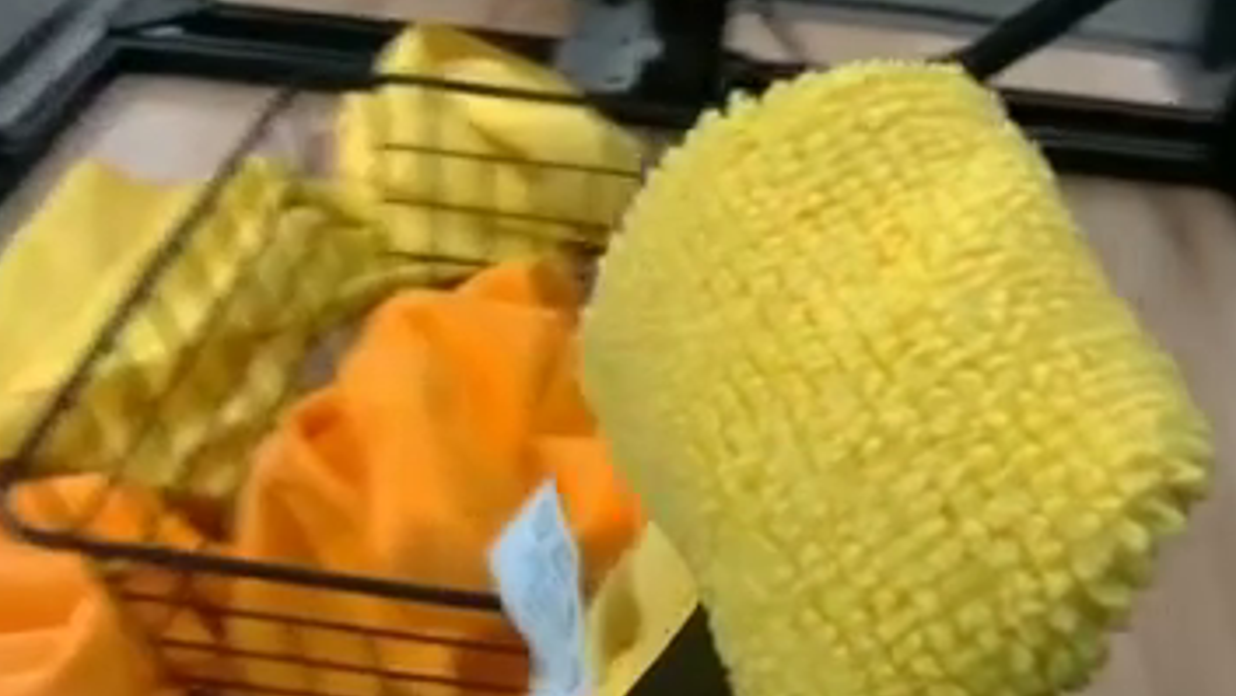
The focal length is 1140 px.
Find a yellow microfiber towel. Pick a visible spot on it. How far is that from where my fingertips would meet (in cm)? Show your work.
Where the fingertips would meet: pixel (784, 632), depth ≈ 11.0 cm
Yellow microfiber towel: pixel (905, 428), depth ≈ 6.6 cm
Ahead = object depth - fingertip depth = 6.6 - 11.0 = -4.4 cm
Right of the fingertips ≈ 0.3 cm
Down from the fingertips ≈ -1.9 cm
Total distance = sqrt(ahead^2 + right^2 + down^2) = sqrt((-4.4)^2 + 0.3^2 + (-1.9)^2) = 4.8 cm
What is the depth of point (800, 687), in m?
0.068
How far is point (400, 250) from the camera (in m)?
0.592
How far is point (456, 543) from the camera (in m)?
0.354
